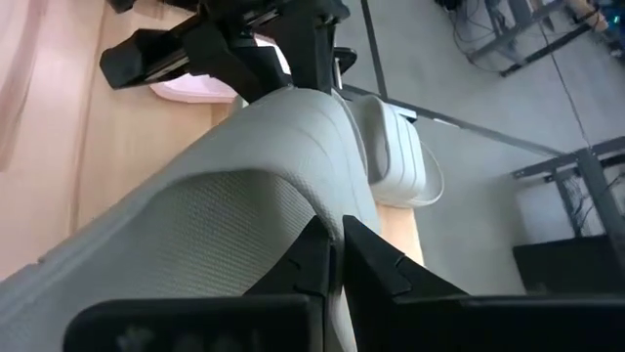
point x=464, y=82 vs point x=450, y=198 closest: point x=450, y=198
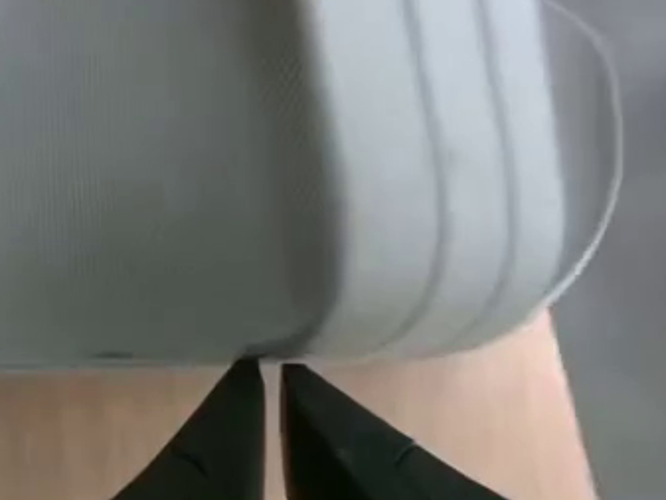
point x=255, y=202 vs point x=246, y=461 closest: point x=246, y=461
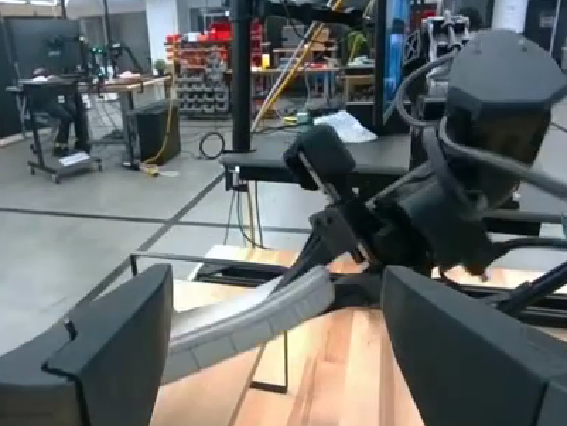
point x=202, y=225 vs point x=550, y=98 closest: point x=550, y=98
